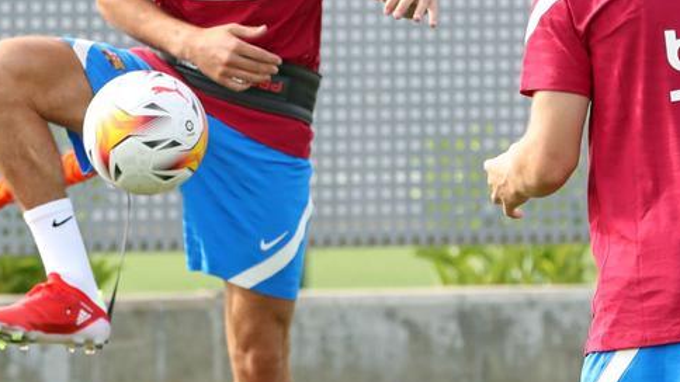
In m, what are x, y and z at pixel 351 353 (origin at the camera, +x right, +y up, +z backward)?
(0.05, -0.67, -17.28)

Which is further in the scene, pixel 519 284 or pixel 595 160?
pixel 519 284

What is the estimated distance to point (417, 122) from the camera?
716 inches

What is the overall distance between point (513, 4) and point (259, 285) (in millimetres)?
6545

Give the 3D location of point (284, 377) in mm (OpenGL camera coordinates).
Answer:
(-161, -542, -12121)

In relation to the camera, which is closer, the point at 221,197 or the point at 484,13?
the point at 221,197

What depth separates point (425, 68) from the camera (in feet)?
59.5

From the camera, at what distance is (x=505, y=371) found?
17.5 m

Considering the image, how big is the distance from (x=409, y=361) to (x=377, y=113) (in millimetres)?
1321

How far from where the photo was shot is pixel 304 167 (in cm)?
1200

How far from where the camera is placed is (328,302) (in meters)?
17.2

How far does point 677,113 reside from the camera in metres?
7.98

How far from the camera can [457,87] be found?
59.7 ft

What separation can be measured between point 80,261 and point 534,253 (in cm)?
858

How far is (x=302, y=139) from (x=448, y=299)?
18.4ft

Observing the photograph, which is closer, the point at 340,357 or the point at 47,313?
the point at 47,313

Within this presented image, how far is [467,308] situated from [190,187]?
5742 millimetres

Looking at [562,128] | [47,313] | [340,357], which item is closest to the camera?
[562,128]

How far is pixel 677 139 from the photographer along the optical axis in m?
8.00

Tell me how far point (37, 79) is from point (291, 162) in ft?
3.36

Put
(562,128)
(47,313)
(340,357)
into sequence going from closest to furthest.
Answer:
(562,128), (47,313), (340,357)

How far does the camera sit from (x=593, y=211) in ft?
27.6

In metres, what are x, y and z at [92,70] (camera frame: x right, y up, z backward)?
(-0.67, 0.32, -11.20)
